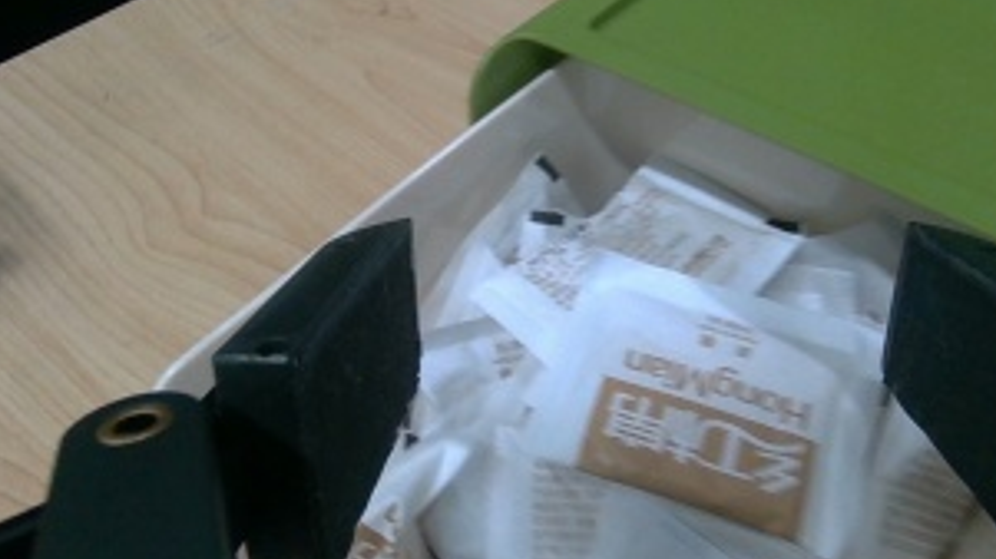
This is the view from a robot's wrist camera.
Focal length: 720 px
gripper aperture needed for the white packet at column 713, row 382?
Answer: 64mm
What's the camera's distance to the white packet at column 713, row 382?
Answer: 147mm
